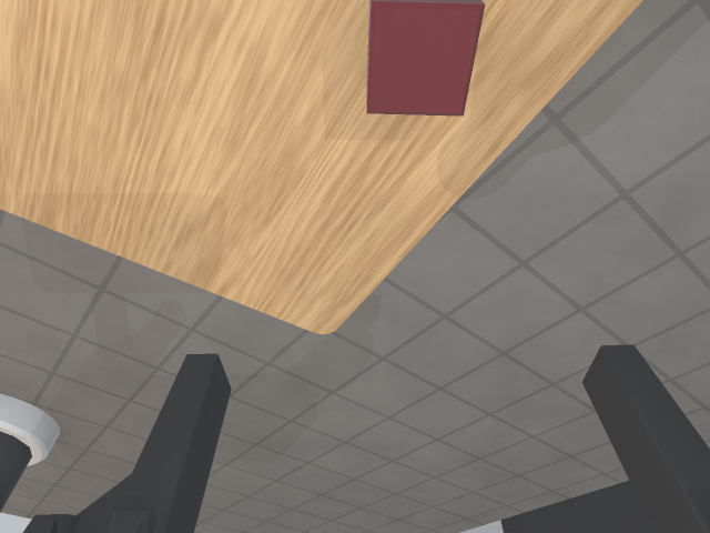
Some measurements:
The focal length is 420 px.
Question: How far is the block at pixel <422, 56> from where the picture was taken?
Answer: about 125 mm

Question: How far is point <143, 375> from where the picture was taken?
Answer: about 300 mm

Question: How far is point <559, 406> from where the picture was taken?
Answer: about 317 mm

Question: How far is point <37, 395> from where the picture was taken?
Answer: about 321 mm

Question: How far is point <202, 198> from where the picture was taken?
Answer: about 198 mm

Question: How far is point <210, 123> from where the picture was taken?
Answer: about 174 mm

